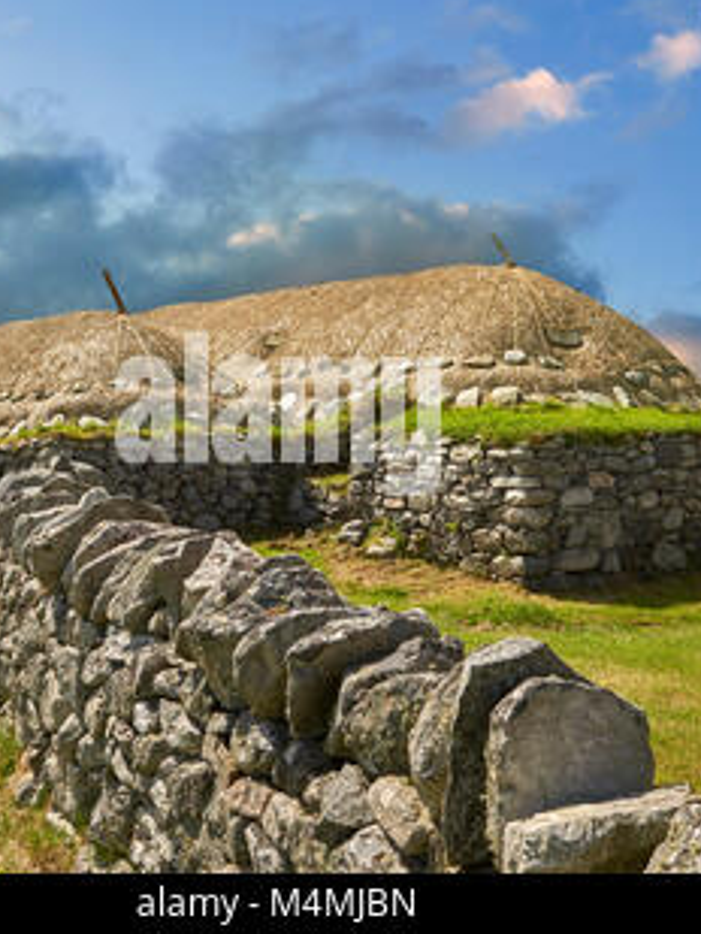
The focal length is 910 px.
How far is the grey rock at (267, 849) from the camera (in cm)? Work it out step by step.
Edge pixels: (254, 822), (268, 873)
Physical size ≈ 22.9 cm
Apparent size = √((268 - 254)² + (873 - 822)²) = 53 px
Distance from the camera = focal length · physical size / apparent size = 910 · 22.9 / 53 = 393.2 cm
